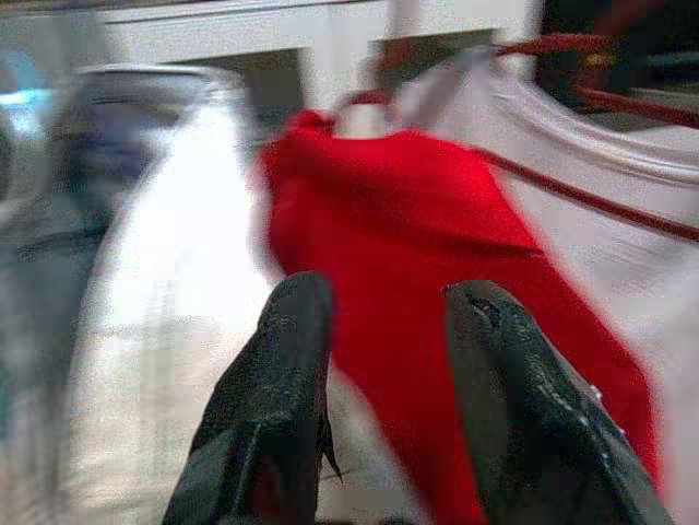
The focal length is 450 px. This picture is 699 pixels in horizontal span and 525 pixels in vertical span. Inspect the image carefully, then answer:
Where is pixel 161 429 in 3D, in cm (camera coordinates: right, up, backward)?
(-8.3, -7.2, -19.3)

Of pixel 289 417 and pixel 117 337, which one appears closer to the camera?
pixel 289 417

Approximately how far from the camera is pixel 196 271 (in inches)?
7.99

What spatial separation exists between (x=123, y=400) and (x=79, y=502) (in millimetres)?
49

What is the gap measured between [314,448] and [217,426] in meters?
0.018

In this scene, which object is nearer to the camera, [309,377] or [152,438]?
[309,377]

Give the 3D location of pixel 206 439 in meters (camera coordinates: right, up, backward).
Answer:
(-0.020, -0.024, -0.061)

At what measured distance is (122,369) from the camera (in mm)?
190

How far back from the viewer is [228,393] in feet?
0.214

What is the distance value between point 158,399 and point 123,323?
36 mm

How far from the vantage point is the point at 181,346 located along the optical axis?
0.191 meters

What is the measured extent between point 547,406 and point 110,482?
0.668ft

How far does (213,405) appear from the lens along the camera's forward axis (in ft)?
0.213

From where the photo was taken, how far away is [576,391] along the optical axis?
62 millimetres

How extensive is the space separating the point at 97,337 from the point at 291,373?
16.0 centimetres

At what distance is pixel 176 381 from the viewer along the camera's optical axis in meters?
0.190

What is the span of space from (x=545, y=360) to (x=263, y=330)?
0.044 metres

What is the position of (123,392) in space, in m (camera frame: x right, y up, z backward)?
(-0.098, -0.055, -0.190)

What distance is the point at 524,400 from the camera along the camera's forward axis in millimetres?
63

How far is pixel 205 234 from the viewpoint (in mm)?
214
